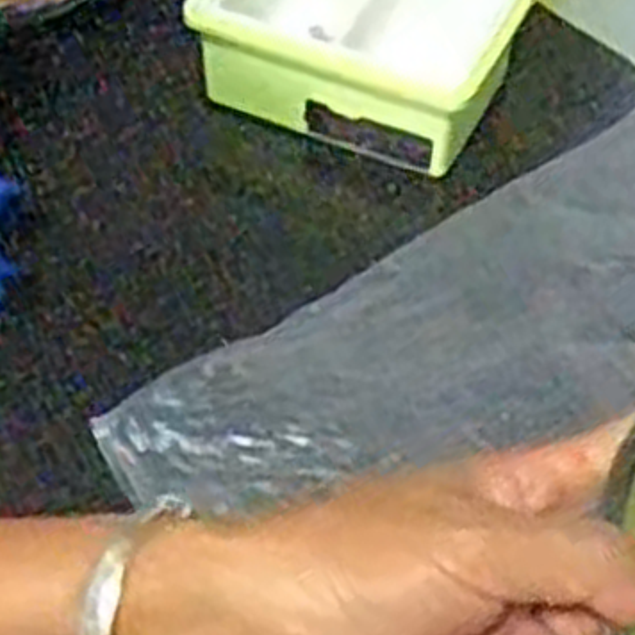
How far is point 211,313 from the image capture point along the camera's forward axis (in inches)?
29.39

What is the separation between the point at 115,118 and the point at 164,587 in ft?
1.619

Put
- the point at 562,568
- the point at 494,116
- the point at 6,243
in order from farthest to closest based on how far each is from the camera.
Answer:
the point at 494,116, the point at 6,243, the point at 562,568

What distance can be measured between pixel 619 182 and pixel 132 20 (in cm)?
29.8

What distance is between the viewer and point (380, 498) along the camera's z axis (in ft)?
1.081

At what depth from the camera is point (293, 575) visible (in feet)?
1.059

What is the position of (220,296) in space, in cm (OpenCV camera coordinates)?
(-5.2, -1.1, 75.1)

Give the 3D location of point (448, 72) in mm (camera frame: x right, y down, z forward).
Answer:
(71, -133, 758)

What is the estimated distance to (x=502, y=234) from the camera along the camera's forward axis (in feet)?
2.461

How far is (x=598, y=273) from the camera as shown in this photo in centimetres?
74.3

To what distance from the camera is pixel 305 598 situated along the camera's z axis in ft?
1.060

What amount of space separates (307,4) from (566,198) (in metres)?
0.182

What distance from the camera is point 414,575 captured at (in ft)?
1.055

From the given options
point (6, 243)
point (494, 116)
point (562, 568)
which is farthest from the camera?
point (494, 116)

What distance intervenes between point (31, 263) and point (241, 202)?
0.404 ft

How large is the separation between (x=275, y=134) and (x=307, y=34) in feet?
0.204

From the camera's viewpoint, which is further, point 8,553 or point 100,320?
point 100,320

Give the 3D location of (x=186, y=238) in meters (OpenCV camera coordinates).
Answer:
(-0.071, -0.043, 0.755)

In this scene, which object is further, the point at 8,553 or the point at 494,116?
the point at 494,116

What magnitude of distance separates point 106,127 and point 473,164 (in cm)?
20.6

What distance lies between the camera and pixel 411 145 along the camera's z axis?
2.529 ft

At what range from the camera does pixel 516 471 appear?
1.183 feet

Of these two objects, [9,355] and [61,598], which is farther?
[9,355]
